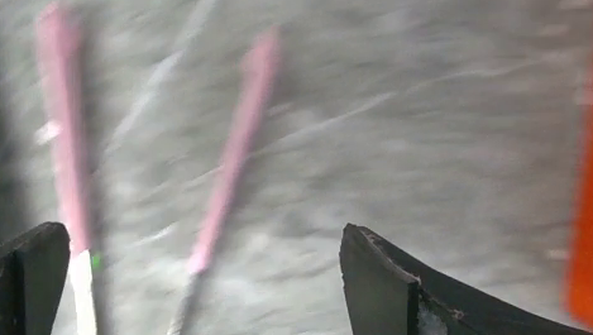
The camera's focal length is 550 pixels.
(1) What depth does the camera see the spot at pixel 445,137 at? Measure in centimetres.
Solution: 23.9 cm.
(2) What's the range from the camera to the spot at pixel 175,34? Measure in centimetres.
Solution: 22.3 cm or so.
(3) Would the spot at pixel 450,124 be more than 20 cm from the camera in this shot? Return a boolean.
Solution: True
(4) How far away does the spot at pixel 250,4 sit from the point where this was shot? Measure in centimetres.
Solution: The spot at pixel 250,4 sits about 22.6 cm away.
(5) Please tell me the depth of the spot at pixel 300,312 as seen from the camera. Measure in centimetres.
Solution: It's about 23.7 cm away.
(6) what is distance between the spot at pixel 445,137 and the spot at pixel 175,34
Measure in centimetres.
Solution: Looks like 12.1 cm.
